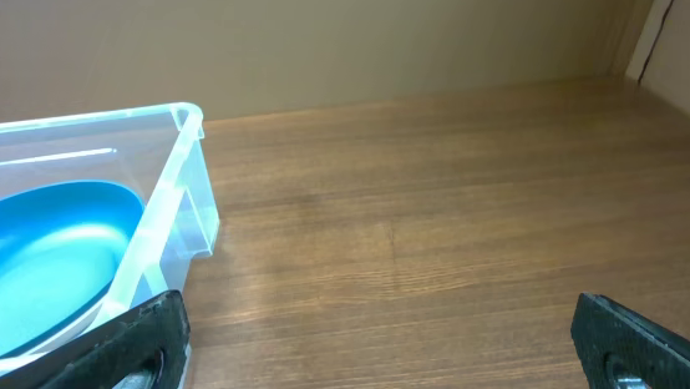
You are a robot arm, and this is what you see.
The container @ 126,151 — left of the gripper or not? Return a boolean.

true

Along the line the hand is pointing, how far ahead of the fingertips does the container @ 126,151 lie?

0.310 meters

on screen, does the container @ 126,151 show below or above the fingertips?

above

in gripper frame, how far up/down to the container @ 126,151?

0.091 meters down

